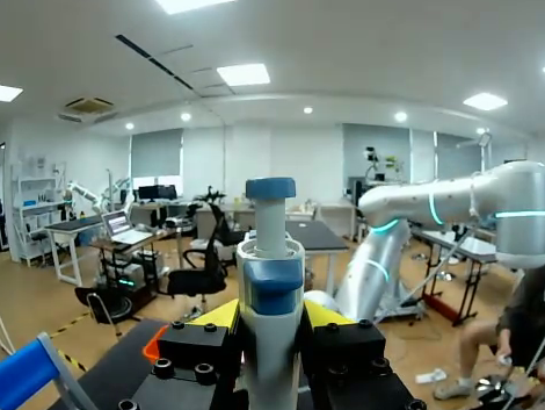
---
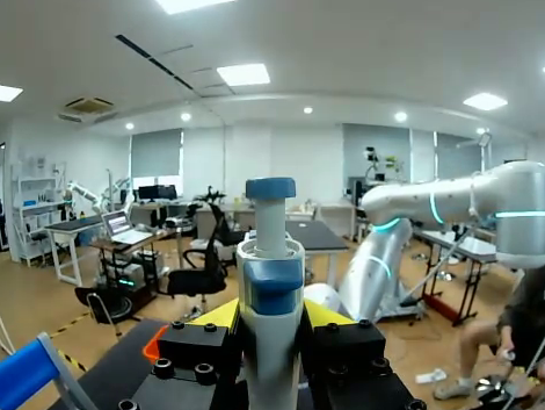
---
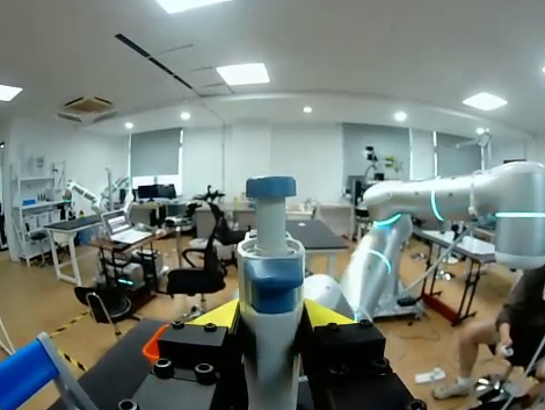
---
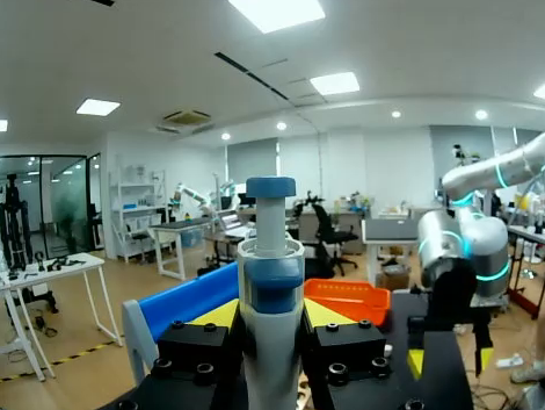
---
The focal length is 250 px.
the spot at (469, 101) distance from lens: 2.82 m
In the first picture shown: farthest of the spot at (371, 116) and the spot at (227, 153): the spot at (227, 153)
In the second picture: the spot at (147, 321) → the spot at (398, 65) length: 3.24 m
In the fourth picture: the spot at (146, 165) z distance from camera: 4.67 m
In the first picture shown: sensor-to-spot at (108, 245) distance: 1.74 m
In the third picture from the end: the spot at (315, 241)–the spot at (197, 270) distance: 0.97 m
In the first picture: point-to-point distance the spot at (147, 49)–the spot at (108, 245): 1.94 m
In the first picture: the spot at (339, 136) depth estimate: 5.09 m
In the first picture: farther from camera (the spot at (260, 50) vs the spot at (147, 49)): the spot at (260, 50)
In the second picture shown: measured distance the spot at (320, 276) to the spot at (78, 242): 4.61 m
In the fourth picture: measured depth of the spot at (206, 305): 0.40 m
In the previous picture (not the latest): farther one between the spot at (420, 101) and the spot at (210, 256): the spot at (420, 101)
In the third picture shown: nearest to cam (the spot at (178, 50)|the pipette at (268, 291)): the pipette at (268, 291)
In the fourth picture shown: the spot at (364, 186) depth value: 5.06 m
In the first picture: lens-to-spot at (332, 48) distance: 2.14 m
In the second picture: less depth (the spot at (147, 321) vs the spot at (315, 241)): the spot at (147, 321)
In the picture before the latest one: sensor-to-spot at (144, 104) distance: 3.60 m
